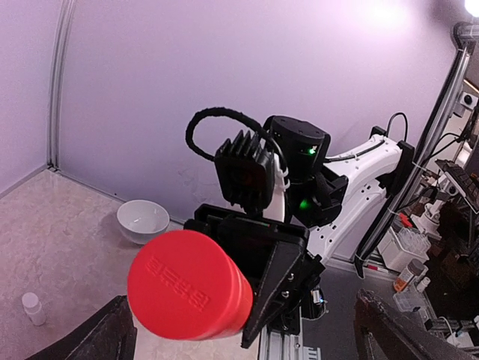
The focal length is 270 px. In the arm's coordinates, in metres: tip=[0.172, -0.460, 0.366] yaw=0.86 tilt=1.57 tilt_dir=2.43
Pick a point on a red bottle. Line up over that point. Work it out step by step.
Red bottle: pixel (187, 285)
Going straight down, the gripper lands at: (241, 316)
Offset right in the image ≈ -0.023 m
Offset up in the image ≈ 0.009 m
Image right, in the arm's axes = (cos(yaw), sin(yaw)) = (cos(0.86), sin(0.86)) = (0.652, 0.758)
Image up, in the arm's axes = (-sin(yaw), cos(yaw)) = (-0.758, 0.652)
Move = offset right × image right + offset up × image up = -0.023 × (0.652, 0.758) + 0.009 × (-0.758, 0.652) = (-0.022, -0.012) m
Target = tip + move = (0.172, -0.460) + (-0.022, -0.012) = (0.150, -0.472) m
Distance to move = √((-0.022)² + (-0.012)²) = 0.025 m
Lined up before the move (within 0.02 m)? 0.025 ≥ 0.02, so no
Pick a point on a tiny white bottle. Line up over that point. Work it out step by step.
Tiny white bottle: pixel (31, 307)
Going straight down, the gripper lands at: (241, 316)
Offset right in the image ≈ -0.247 m
Offset up in the image ≈ 0.108 m
Image right, in the arm's axes = (cos(yaw), sin(yaw)) = (cos(0.86), sin(0.86)) = (0.652, 0.758)
Image up, in the arm's axes = (-sin(yaw), cos(yaw)) = (-0.758, 0.652)
Move = offset right × image right + offset up × image up = -0.247 × (0.652, 0.758) + 0.108 × (-0.758, 0.652) = (-0.243, -0.117) m
Target = tip + move = (0.172, -0.460) + (-0.243, -0.117) = (-0.071, -0.577) m
Distance to move = √((-0.243)² + (-0.117)²) = 0.270 m
Lined up before the move (within 0.02 m)? 0.270 ≥ 0.02, so no
